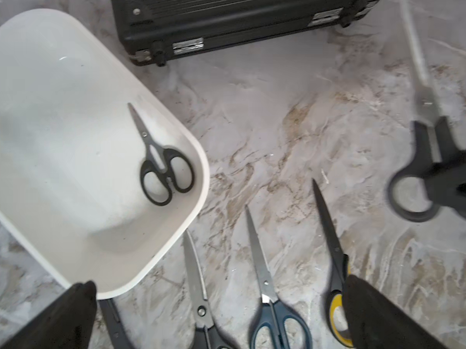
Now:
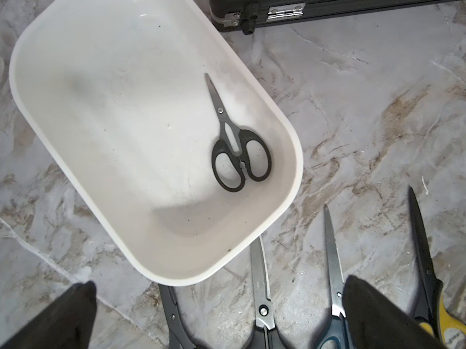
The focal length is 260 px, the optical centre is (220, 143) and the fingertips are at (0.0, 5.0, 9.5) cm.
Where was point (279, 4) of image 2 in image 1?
[179, 41]
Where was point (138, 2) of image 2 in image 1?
[55, 47]
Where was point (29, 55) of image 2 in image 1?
out of view
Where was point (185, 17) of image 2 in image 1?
[101, 57]
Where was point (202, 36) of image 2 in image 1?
[119, 72]
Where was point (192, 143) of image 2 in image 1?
[121, 166]
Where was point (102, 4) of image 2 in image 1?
[21, 52]
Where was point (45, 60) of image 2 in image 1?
out of view
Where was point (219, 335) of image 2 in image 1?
[163, 344]
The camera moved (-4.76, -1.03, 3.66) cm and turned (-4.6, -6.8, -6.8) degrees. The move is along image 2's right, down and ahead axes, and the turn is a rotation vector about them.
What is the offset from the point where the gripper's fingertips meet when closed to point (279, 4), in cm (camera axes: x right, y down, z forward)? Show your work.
Same point in image 1: (179, 41)
Lens distortion: small
Without the rotation = (179, 41) rotated by (4.6, 6.8, 6.8) degrees = (223, 15)
Parallax in x = 223 - 279 = -56 px
Pixels from centre = 223 - 220 = 3 px
Depth = (focal length × move right - pixels from centre × move ahead) / parallax = (260 × (-4.76) - 3 × 3.66) / (-56) = (-1237.6 - 10.98) / (-56) = -1248.58 / (-56) = 22.3 cm
Right of the camera ≈ 5.1 cm
Down from the camera ≈ -11.2 cm
Offset = (right, down, depth) - fingertips = (5.1, -11.2, 22.3) - (0.0, 5.0, 9.5) = (5.1, -16.2, 12.8) cm
Between the fingers? no
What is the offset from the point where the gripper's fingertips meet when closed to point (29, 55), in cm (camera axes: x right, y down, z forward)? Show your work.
Same point in image 1: out of view, so can't triangulate
Depth by eye ≈ 22.5 cm
Right of the camera ≈ -16.5 cm
Down from the camera ≈ -7.1 cm
Offset = (right, down, depth) - fingertips = (-16.5, -7.1, 22.5) - (0.0, 5.0, 9.5) = (-16.5, -12.1, 13.0) cm
Between the fingers? no
